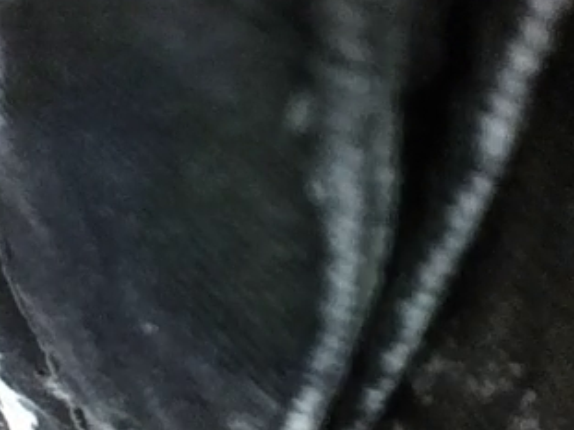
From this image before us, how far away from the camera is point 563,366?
43 millimetres

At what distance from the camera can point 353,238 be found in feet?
0.15

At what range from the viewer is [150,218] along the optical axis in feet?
0.18

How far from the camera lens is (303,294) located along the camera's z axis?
49 millimetres

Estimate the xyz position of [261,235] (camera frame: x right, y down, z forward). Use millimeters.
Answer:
(-2, 2, 49)

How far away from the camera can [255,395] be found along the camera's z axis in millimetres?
57

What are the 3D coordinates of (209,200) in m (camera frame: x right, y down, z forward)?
(-0.006, -0.001, 0.050)

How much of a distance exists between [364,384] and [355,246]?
14mm

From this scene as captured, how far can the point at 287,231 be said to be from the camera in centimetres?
4.7

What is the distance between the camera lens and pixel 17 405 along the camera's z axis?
0.12 metres

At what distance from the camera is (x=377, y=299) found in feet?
0.16

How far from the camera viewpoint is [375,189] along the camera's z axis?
44 millimetres

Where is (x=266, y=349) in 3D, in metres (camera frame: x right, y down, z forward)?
(-0.002, 0.012, 0.054)

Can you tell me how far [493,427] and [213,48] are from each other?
0.04 m
